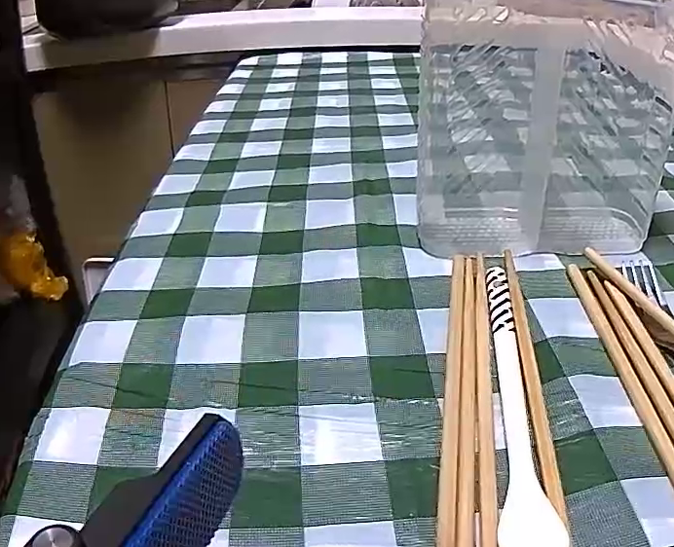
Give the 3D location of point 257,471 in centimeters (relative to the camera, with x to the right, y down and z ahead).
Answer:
(-3.2, 7.3, 21.6)

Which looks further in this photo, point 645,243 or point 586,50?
point 645,243

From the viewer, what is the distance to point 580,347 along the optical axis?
0.26 meters

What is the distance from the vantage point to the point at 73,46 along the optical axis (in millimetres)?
714

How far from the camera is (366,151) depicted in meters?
0.46

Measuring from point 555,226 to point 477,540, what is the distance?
0.653 ft

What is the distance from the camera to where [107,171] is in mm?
830

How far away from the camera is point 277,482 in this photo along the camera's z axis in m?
0.21

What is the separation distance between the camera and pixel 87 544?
0.252 ft

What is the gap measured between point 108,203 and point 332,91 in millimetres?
430

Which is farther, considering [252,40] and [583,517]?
[252,40]

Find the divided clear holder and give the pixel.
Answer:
(545,122)

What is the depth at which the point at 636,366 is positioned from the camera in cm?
24.2

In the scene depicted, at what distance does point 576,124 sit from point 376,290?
0.450 ft

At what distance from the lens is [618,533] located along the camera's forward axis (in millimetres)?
175

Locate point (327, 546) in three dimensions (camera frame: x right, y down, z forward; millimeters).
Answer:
(-7, 91, 188)

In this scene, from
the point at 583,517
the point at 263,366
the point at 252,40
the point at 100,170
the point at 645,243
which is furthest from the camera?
the point at 100,170

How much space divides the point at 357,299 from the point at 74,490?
0.542ft
